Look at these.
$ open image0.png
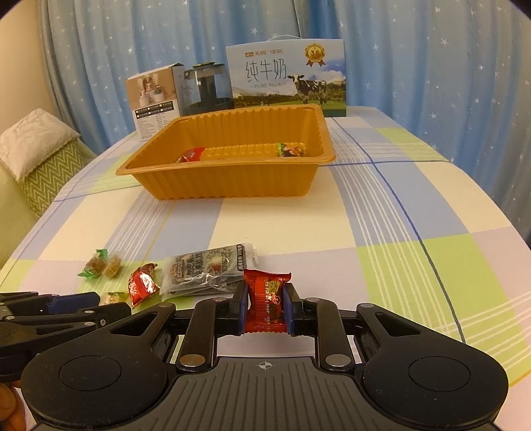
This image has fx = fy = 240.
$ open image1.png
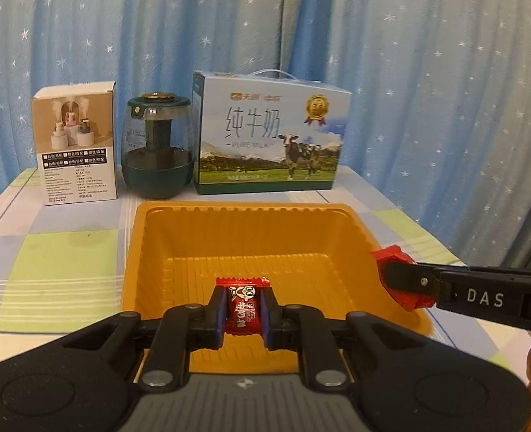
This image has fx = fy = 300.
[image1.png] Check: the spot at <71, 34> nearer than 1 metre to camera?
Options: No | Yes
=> Yes
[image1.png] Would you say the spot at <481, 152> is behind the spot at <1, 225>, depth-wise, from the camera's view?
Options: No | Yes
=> Yes
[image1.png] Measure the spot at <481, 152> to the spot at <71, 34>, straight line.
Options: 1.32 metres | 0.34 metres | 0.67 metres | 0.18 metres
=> 1.32 metres
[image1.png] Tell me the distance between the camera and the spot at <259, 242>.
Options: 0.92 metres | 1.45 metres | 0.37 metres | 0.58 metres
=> 0.37 metres
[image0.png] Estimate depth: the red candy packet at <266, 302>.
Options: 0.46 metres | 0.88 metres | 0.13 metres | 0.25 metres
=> 0.13 metres
